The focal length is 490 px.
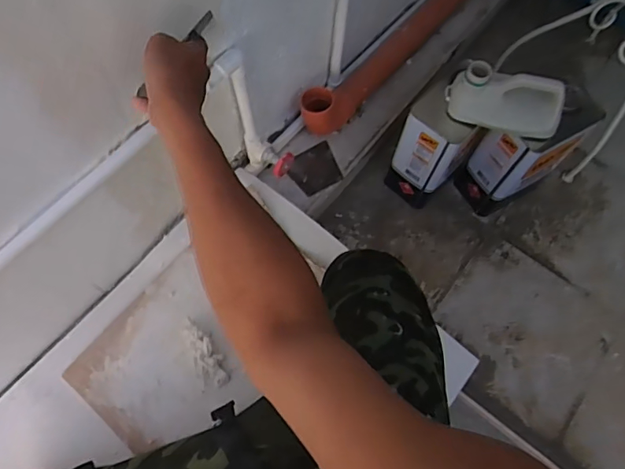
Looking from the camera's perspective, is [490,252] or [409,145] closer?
[409,145]

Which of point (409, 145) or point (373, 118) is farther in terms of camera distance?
point (373, 118)

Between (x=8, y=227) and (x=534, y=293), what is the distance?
2.928ft

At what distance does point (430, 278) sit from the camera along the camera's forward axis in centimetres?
95.7

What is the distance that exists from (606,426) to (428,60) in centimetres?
82.7

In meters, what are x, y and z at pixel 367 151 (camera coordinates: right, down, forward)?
(0.113, -0.170, 0.995)

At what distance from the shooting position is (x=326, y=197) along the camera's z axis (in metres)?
0.950

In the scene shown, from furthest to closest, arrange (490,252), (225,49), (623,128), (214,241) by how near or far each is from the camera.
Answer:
(623,128) → (490,252) → (225,49) → (214,241)

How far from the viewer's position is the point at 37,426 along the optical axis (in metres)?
0.750

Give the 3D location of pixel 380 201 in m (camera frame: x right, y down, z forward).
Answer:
(0.143, -0.070, 1.022)

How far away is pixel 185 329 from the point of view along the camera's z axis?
77.3 centimetres

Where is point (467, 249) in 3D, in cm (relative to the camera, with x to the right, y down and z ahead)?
(31.6, 3.0, 98.9)

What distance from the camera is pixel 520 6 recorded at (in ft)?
4.495

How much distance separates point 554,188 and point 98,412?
0.973 meters

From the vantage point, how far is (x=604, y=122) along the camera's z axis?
3.286 ft

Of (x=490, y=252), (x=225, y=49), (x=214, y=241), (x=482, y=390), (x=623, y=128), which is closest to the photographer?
(x=214, y=241)

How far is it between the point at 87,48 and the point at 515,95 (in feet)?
2.066

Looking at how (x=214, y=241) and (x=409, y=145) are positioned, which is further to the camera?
(x=409, y=145)

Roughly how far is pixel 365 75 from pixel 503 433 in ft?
2.415

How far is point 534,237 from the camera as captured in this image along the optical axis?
1017 mm

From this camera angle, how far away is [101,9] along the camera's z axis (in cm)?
47.3

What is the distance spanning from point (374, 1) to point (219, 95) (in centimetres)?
47.8

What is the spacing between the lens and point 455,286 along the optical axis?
3.147 ft
